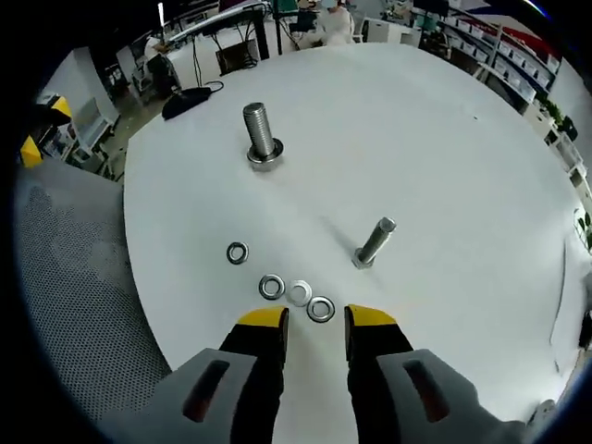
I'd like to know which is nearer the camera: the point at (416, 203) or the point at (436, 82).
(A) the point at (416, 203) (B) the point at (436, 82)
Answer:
A
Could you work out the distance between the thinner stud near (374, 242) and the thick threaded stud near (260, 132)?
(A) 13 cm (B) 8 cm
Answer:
A
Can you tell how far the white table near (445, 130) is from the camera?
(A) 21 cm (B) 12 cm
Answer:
A
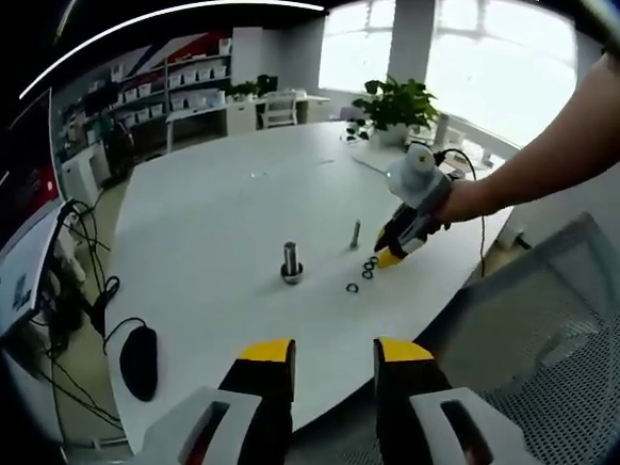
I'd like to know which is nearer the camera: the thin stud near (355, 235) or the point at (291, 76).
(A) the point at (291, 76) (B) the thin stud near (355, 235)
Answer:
B
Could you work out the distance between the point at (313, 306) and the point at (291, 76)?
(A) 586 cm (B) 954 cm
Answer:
A
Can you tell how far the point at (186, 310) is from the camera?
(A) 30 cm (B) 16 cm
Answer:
A
